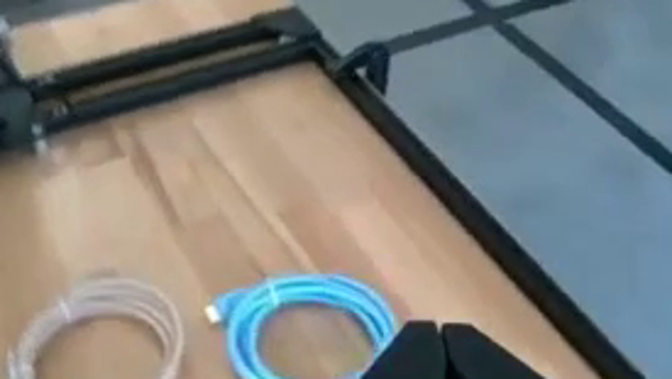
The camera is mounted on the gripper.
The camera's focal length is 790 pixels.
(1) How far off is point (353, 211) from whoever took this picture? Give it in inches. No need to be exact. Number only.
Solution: 30
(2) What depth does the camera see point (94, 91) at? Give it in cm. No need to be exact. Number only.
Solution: 84
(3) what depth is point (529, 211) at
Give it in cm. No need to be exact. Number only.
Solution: 195
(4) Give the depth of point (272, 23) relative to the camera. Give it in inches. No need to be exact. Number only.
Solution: 36
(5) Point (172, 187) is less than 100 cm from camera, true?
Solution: Yes
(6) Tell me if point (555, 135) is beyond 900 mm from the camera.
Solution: Yes
